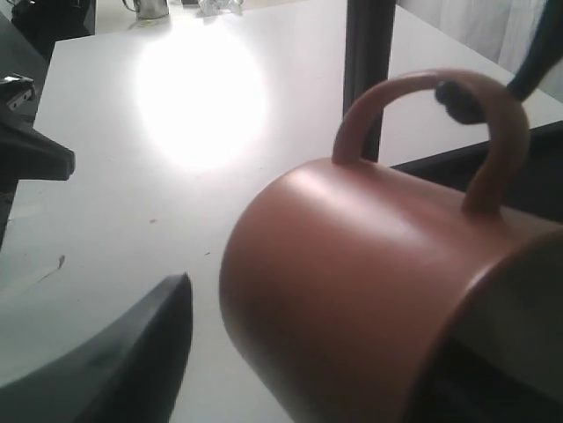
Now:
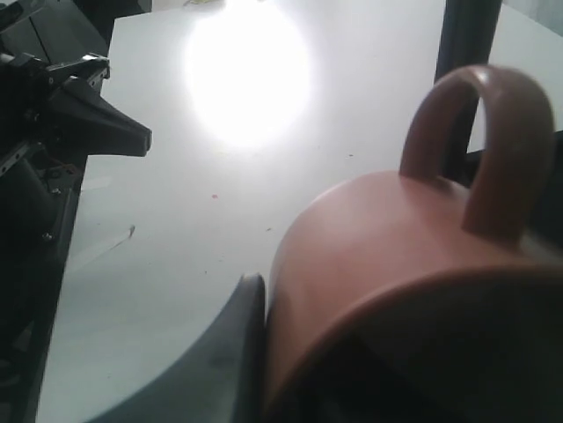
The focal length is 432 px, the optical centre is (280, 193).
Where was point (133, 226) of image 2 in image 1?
[63, 256]
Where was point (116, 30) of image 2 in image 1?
[55, 53]
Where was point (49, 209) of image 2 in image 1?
out of view
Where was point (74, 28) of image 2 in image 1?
[15, 51]
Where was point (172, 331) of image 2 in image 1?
hidden
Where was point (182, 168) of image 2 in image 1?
[119, 193]
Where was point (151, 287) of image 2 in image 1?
[80, 321]
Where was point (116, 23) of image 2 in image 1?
[56, 46]
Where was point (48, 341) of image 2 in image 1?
out of view
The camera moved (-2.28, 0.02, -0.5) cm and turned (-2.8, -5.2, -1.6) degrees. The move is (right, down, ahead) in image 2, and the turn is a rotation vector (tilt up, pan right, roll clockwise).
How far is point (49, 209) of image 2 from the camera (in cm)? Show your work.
Same point in image 1: out of view, so can't triangulate
Depth ≈ 48.9 cm
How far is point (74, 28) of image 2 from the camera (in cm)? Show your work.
Same point in image 1: (15, 51)
Lens distortion: small
Corrected for the turn = (15, 51) rotated by (2.8, 5.2, 1.6) degrees = (66, 28)
Disparity in x = 66 - 74 = -8 px, too small to triangulate
Depth ≈ 154.3 cm
